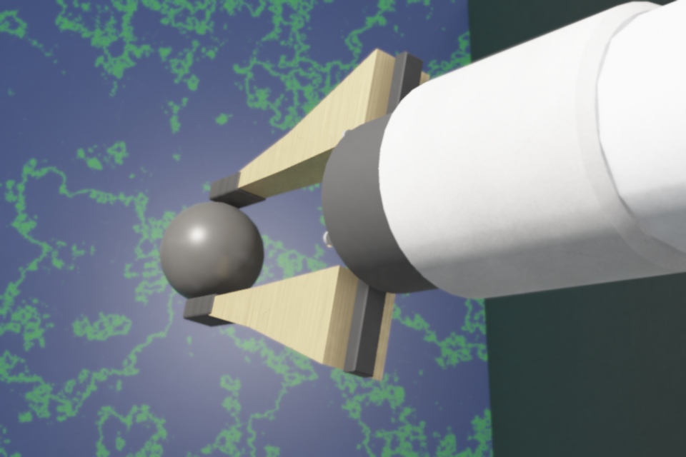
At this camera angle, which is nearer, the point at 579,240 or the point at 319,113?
the point at 579,240

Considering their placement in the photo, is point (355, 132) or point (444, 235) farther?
point (355, 132)

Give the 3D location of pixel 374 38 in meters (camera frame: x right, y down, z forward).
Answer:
(0.049, -0.295, 1.591)

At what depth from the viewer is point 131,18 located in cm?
160.1

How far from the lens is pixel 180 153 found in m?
1.55

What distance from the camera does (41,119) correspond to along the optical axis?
1.57 meters

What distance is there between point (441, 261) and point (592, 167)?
61 mm

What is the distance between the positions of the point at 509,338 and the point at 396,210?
3.381 feet

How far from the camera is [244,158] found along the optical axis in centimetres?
155.3

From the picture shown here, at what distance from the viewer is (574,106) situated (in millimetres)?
226

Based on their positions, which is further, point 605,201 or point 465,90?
point 465,90

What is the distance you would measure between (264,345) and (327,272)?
1.19 meters

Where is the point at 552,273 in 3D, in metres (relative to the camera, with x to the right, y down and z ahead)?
(0.052, 0.011, 0.256)

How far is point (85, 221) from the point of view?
5.037 feet

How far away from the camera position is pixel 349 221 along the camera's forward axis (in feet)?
0.99

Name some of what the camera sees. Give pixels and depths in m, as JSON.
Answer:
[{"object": "ball", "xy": [211, 250], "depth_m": 0.401}]

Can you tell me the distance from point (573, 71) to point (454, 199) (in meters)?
0.05

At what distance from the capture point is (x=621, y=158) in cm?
22.2
